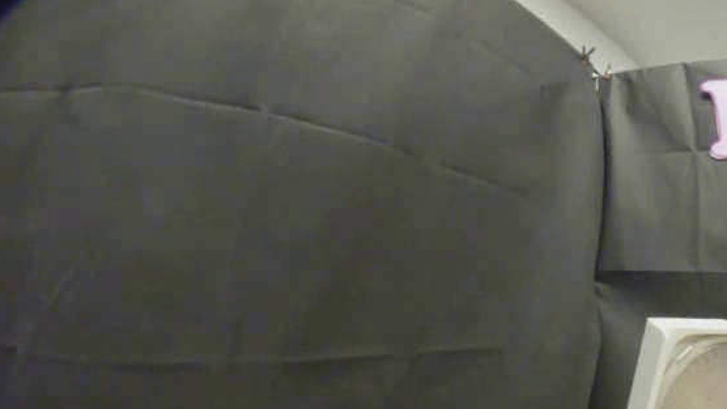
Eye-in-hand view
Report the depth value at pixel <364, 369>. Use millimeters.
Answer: 657
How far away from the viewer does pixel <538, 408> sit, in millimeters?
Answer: 830
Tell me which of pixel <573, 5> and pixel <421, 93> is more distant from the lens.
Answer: pixel <573, 5>
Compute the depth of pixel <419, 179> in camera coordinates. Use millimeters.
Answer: 793
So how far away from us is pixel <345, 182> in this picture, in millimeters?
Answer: 701
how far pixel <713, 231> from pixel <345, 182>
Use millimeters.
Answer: 918
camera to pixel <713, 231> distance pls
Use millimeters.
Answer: 801
